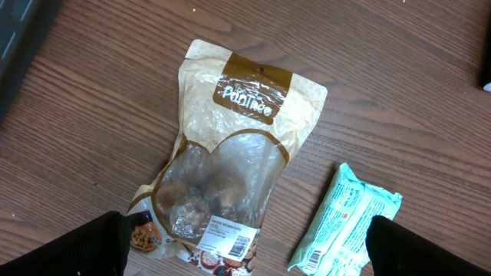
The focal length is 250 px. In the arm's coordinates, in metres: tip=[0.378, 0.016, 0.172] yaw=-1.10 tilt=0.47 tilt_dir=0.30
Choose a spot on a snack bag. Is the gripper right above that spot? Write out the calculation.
Snack bag: at (229, 153)
Going straight down, the gripper lands at: (231, 174)
Error right in the picture ≈ -0.002 m
Error up in the picture ≈ 0.020 m
Picture right, in the arm's axes = (cos(yaw), sin(yaw)) = (cos(-1.10), sin(-1.10)) = (0.454, -0.891)
Picture up, in the arm's axes = (-sin(yaw), cos(yaw)) = (0.891, 0.454)
Move = error right × picture right + error up × picture up = -0.002 × (0.454, -0.891) + 0.020 × (0.891, 0.454) = (0.017, 0.011) m
Goal = tip + move = (0.378, 0.016) + (0.017, 0.011) = (0.395, 0.027) m
Length of the move = √(0.017² + 0.011²) = 0.02025 m
Lined up (within 0.02 m)? 0.02025 ≥ 0.02, so no
